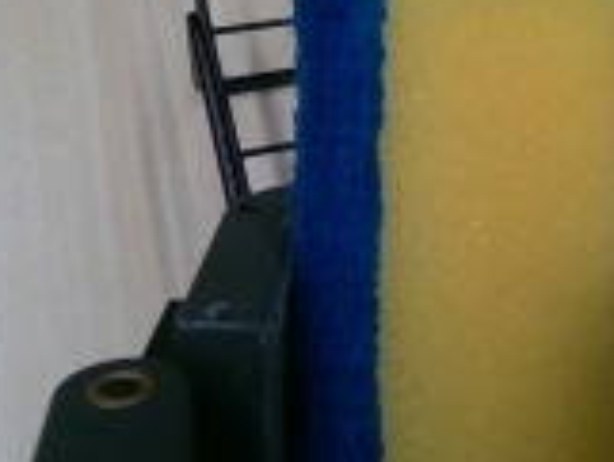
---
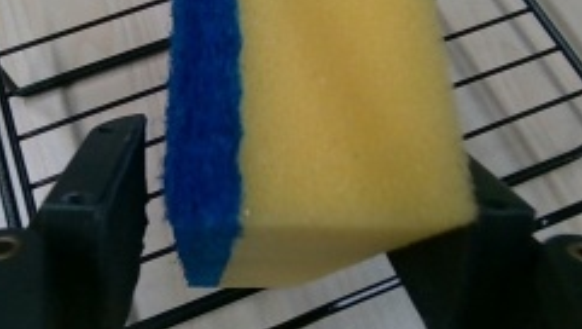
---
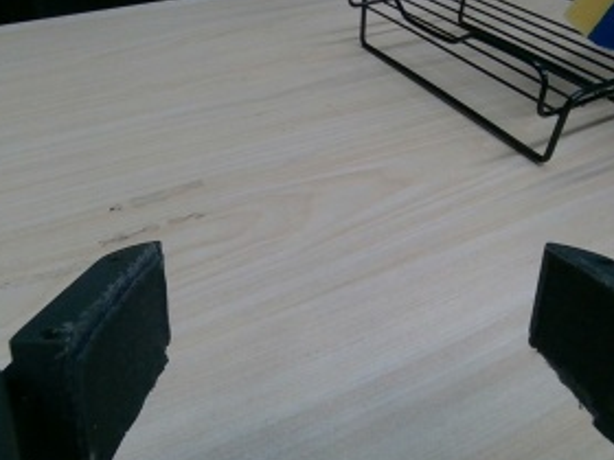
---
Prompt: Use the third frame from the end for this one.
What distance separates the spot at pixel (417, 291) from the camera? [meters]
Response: about 0.075 m

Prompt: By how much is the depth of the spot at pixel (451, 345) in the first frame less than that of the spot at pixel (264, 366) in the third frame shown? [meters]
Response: 0.111 m

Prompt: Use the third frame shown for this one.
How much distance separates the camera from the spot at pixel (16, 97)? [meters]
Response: about 0.345 m

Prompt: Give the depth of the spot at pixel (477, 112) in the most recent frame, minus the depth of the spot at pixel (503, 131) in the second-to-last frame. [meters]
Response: 0.089 m

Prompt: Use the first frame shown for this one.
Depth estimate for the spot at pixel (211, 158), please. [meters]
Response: about 0.242 m

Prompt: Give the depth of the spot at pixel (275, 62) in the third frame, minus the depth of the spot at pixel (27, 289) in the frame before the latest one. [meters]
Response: 0.322 m

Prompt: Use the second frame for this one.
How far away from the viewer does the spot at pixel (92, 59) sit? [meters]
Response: about 0.216 m

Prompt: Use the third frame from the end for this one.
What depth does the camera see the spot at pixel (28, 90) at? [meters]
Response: about 0.244 m

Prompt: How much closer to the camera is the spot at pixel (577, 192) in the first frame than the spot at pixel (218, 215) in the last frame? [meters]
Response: 0.177 m

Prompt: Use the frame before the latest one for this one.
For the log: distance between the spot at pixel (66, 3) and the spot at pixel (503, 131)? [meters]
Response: about 0.196 m

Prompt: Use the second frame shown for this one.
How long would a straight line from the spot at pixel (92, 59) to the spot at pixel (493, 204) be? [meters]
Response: about 0.186 m

